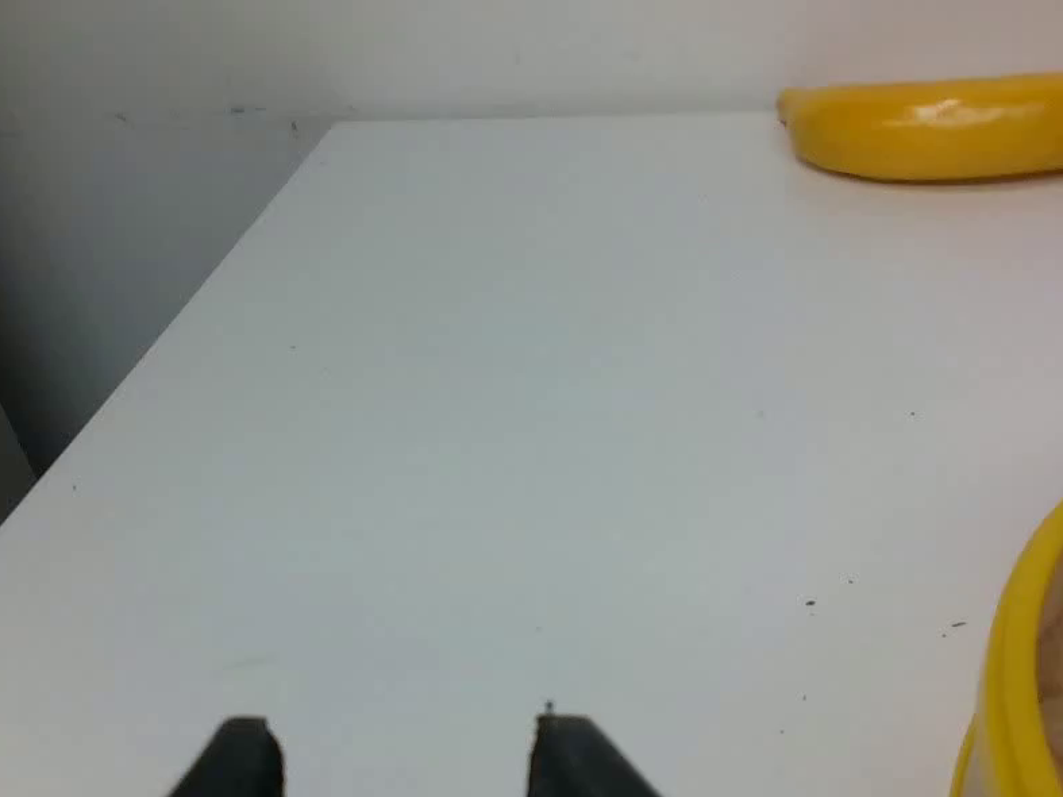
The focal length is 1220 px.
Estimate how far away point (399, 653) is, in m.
0.336
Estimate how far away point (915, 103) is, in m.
0.458
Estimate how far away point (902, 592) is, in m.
0.321
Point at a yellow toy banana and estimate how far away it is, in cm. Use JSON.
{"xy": [1025, 123], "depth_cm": 44.5}
